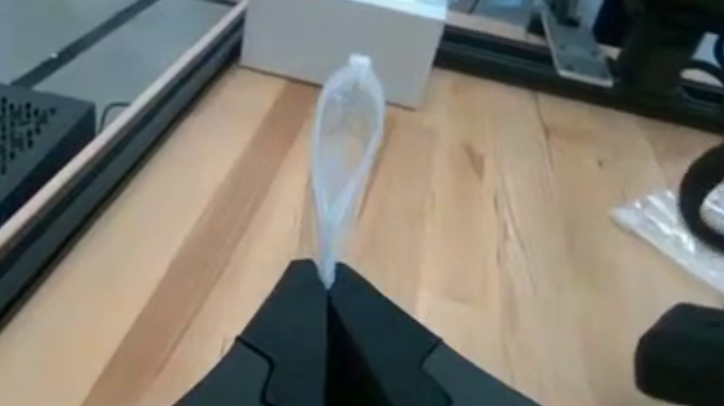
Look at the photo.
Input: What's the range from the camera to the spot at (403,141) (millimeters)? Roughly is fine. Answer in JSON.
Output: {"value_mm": 486}
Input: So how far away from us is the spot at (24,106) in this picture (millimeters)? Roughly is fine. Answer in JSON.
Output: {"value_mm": 674}
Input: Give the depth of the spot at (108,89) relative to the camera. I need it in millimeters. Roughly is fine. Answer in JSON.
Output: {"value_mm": 1905}
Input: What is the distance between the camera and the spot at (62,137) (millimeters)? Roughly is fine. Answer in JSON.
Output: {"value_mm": 645}
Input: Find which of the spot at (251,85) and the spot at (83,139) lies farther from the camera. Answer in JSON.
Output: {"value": "spot at (83,139)"}
